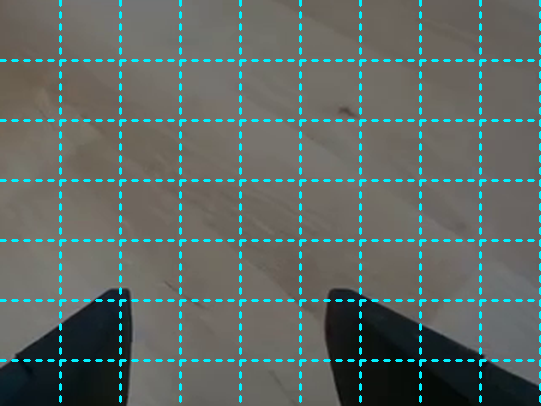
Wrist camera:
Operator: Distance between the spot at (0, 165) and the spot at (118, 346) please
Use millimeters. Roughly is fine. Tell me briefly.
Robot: approx 122 millimeters
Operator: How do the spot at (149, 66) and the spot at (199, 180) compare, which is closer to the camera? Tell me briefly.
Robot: The spot at (199, 180), it seems.
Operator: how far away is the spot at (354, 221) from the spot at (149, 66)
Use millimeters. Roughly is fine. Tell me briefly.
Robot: Around 98 millimeters, point to point.
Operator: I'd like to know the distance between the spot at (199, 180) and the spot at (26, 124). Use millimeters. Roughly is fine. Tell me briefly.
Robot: My estimate is 73 millimeters.
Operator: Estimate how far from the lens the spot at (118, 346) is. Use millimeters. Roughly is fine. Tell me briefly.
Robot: 86 millimeters, roughly.
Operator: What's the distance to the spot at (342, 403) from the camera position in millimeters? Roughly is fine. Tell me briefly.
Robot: 99 millimeters, roughly.
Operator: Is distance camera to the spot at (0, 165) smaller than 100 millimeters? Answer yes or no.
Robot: no
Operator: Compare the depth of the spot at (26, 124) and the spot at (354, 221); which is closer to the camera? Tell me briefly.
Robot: The spot at (354, 221) sits closer.
